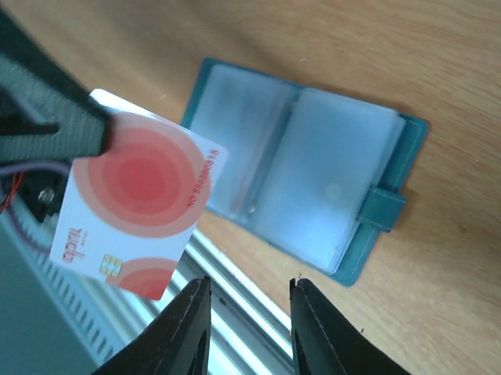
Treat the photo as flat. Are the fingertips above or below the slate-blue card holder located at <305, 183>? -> below
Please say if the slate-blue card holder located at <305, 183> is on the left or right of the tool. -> right
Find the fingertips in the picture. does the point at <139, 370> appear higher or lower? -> lower
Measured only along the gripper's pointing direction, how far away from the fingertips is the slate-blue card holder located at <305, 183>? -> approximately 9.2 cm
